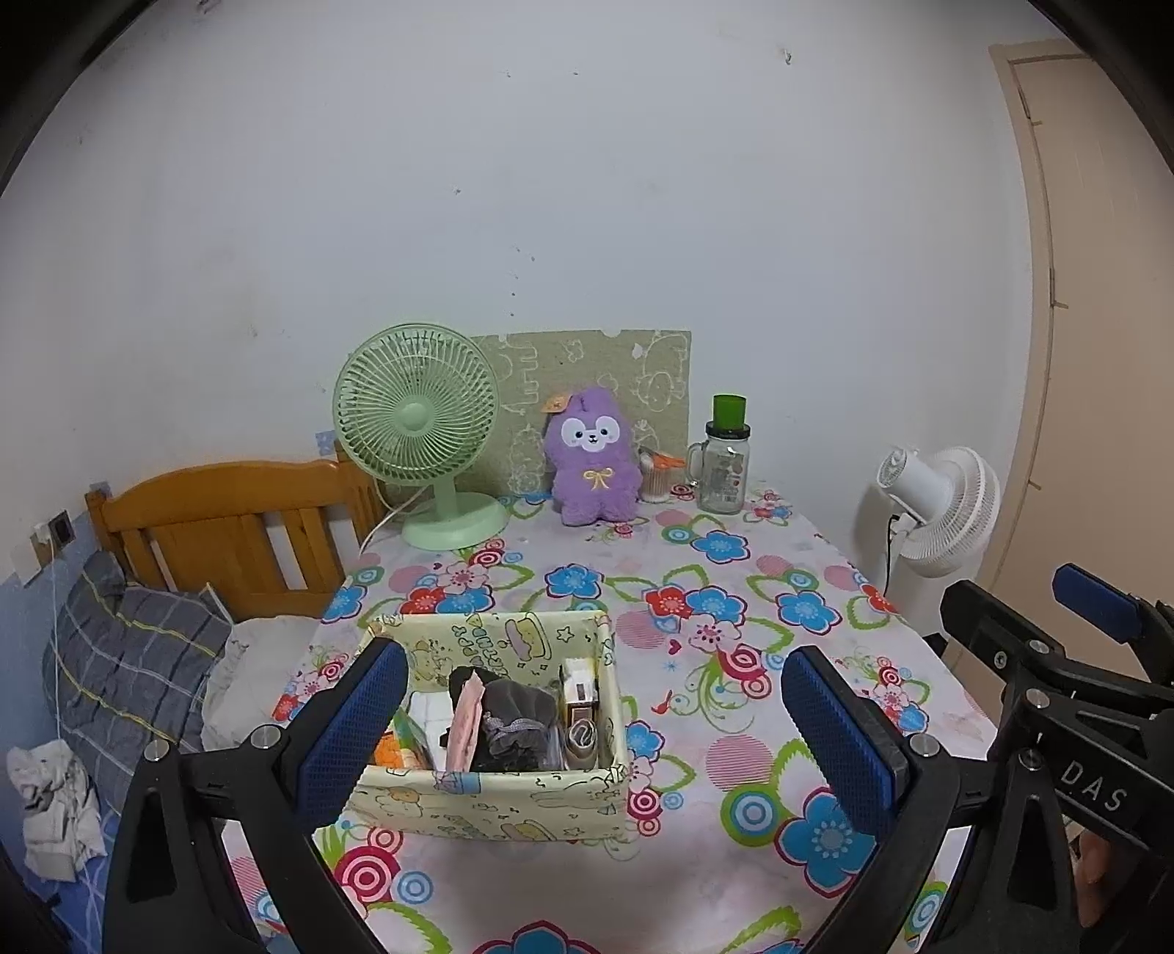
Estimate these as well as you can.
<question>To drag the pink cloth @ [467, 717] across to the purple plush toy, does it go up or down in the image?</question>
<answer>Up</answer>
<question>Would the purple plush toy be narrow enough to fit between fingers spread 7 inches apart?</question>
<answer>Yes</answer>
<question>To place the purple plush toy at the wooden bed headboard @ [202, 514], which direction across the image would it travel, left or right?</question>
<answer>Left</answer>
<question>Tell me whether the wooden bed headboard @ [202, 514] is left or right of the green lid in the image.</question>
<answer>Left</answer>
<question>Direction check: does moving the pink cloth @ [467, 717] to the wooden bed headboard @ [202, 514] mean going left or right in the image?</question>
<answer>Left</answer>
<question>To reach the wooden bed headboard @ [202, 514] in this image, which way should the pink cloth @ [467, 717] go vertically?</question>
<answer>Up</answer>
